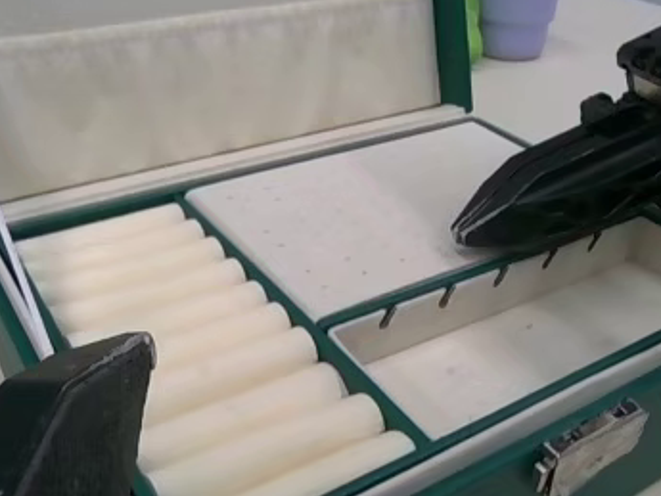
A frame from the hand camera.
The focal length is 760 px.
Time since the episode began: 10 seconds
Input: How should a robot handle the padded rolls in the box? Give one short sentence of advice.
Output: Touch the soft padding gently so the gripper tips don't snag or mark the fabric.
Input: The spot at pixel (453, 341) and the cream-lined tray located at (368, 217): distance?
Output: The spot at pixel (453, 341) and the cream-lined tray located at (368, 217) are 58 millimeters apart.
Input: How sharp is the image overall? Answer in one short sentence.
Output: The image is somewhat soft and low in detail, though the main shapes are clear.
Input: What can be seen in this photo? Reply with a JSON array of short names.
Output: ["green jewelry box with cream lining", "padded ring rolls", "flat cream panel with small holes", "open compartment", "metal clasp", "black gripper fingers", "purple pot or cup", "green object"]
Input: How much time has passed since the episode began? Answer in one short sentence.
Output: 10 seconds have passed since the episode began.
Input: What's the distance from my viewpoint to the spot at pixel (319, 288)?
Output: Seen from the camera, the spot at pixel (319, 288) lies at a depth of 234 millimeters.
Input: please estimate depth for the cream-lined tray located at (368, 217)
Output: The estimated depth of the cream-lined tray located at (368, 217) from the camera is 269 millimeters.
